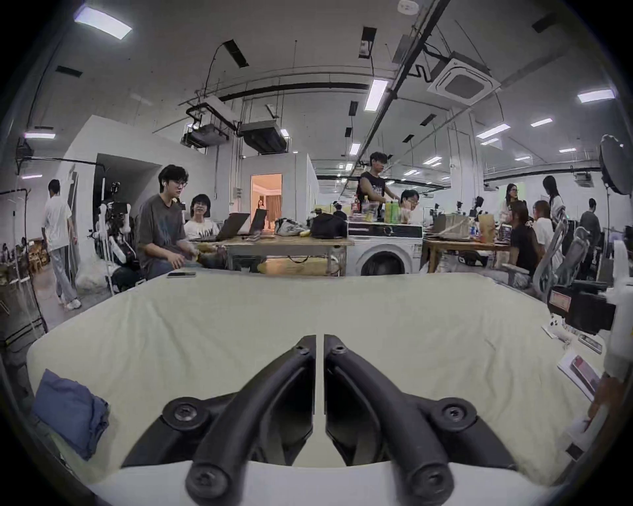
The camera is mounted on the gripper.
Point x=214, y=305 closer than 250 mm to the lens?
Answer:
no
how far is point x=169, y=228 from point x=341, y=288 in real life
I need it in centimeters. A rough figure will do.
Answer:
134 cm or so.
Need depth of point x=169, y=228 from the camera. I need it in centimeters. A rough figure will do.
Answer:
Depth: 116 cm.
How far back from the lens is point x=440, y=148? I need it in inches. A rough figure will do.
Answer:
Roughly 221 in from the viewpoint.
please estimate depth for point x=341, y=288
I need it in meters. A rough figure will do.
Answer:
0.82 m from the camera.
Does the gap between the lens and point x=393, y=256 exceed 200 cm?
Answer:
no
